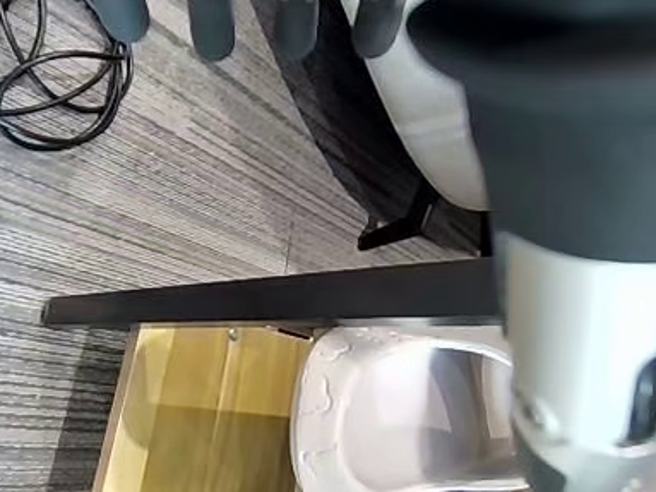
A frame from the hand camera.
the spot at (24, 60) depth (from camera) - 0.41 metres
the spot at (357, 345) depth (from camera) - 0.25 metres
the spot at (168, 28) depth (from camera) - 0.55 metres
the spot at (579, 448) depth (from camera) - 0.11 metres
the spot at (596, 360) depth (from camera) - 0.09 metres
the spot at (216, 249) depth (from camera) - 0.57 metres
